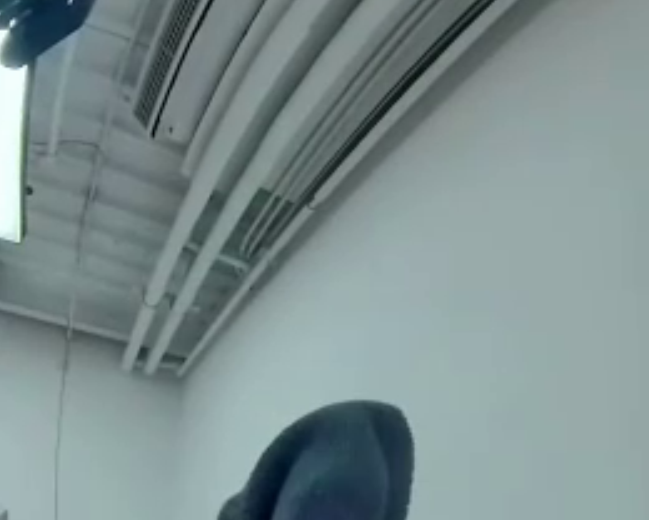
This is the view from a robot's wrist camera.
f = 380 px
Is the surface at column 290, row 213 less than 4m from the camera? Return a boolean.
true
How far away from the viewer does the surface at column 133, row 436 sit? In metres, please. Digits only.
2.25
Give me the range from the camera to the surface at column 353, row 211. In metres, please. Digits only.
1.42
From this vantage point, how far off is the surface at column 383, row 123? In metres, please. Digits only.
1.29
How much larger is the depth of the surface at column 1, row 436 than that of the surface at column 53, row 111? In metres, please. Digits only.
0.44
